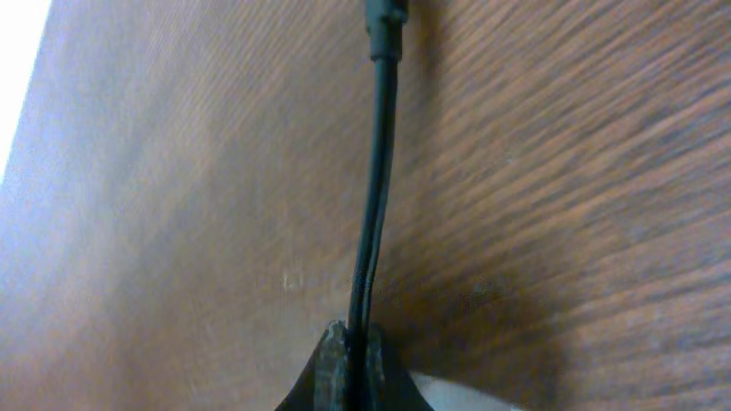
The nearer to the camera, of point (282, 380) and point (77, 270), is point (282, 380).
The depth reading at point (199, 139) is fourteen centimetres.
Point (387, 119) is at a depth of eight centimetres.
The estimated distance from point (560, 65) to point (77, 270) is twenty-six centimetres.
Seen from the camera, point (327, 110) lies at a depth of ten centimetres.
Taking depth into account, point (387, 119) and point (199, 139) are eight centimetres apart.
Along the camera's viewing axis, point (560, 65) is seven centimetres out.
